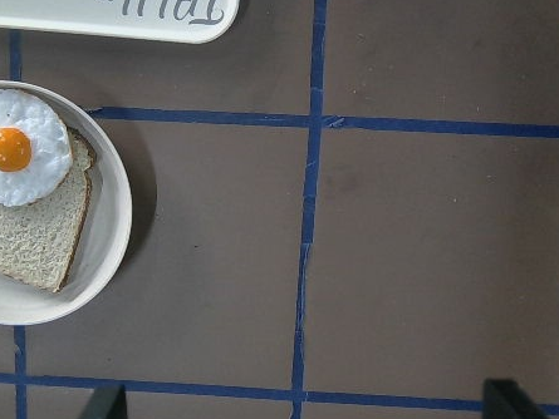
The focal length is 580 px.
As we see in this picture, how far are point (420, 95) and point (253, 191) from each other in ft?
0.51

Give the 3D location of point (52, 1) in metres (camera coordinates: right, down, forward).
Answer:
(-0.180, -0.165, 0.450)

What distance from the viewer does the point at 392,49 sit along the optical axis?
1.507 feet

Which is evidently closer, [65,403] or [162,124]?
[162,124]

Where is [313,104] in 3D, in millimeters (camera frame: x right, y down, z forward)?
(27, -84, 468)

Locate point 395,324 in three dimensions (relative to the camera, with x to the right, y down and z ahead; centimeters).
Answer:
(9.8, 9.7, 50.5)

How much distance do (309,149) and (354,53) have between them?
0.277 ft

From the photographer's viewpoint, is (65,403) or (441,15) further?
(65,403)

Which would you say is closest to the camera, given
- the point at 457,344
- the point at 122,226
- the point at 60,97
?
the point at 60,97

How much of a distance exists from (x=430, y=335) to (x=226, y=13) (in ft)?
1.04

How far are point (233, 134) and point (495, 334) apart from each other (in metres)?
0.28

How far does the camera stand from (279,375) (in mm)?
514

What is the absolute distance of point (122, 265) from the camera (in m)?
0.49

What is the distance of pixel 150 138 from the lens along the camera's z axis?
0.47m

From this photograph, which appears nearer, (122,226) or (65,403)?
(122,226)

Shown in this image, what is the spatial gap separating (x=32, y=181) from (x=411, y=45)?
317 mm

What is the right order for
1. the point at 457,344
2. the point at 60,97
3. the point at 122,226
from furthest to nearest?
the point at 457,344 > the point at 122,226 > the point at 60,97

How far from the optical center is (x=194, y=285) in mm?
498

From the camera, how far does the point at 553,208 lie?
0.48 metres

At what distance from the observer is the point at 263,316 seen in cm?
50.4

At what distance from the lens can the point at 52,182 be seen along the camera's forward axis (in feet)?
1.49

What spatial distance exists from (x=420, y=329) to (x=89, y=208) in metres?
0.29

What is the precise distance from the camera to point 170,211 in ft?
1.59
